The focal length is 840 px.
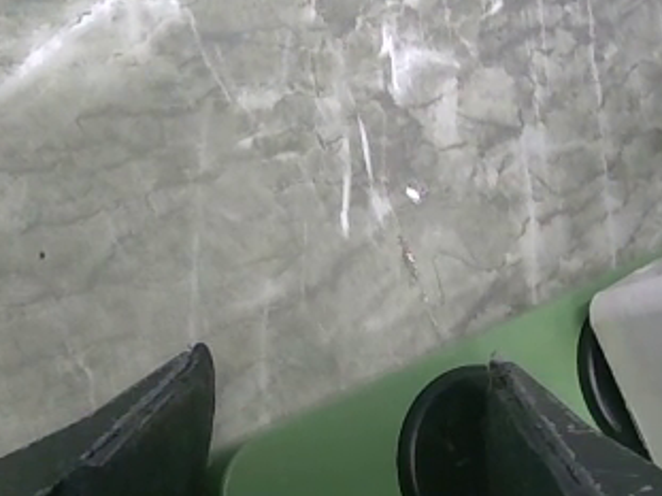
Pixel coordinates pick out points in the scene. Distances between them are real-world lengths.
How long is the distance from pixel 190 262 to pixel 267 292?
0.056 ft

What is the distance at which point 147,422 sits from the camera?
0.110 meters

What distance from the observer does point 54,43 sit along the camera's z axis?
17.3cm

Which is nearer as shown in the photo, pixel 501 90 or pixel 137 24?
pixel 137 24

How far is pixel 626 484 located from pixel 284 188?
0.375ft

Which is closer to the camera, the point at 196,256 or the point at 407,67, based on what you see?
the point at 196,256

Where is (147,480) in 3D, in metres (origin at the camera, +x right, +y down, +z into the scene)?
(-0.024, 0.031, 0.110)

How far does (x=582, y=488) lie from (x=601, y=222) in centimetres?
15.3

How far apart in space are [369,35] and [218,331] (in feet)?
0.288

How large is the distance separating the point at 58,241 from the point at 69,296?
0.036ft

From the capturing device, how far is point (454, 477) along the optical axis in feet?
0.471

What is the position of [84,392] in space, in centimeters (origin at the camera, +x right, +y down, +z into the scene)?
(-4.5, 2.7, 15.4)

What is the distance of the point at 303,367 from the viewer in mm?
175

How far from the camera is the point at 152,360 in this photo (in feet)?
0.530

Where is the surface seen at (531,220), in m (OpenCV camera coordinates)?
(0.052, -0.007, 0.216)

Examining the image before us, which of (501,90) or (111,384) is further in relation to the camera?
(501,90)

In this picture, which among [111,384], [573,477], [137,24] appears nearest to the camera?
[573,477]

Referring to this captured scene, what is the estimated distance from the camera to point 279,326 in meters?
0.175

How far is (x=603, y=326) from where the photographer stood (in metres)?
0.159

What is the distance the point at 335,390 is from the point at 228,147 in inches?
2.25

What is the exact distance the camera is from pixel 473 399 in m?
0.149

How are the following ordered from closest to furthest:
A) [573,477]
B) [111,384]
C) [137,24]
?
[573,477]
[111,384]
[137,24]

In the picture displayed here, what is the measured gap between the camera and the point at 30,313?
155 mm
